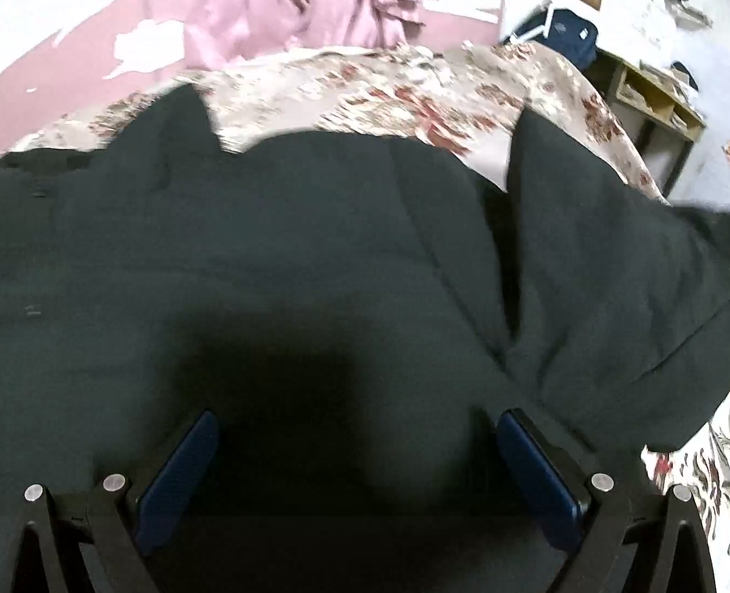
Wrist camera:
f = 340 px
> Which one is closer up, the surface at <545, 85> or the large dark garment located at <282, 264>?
large dark garment located at <282, 264>
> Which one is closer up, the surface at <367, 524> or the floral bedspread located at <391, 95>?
surface at <367, 524>
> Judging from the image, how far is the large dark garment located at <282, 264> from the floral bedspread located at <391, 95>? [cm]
27.6
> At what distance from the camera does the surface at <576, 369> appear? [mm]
119
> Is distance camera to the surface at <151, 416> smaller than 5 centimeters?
No
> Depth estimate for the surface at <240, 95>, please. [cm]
51.4
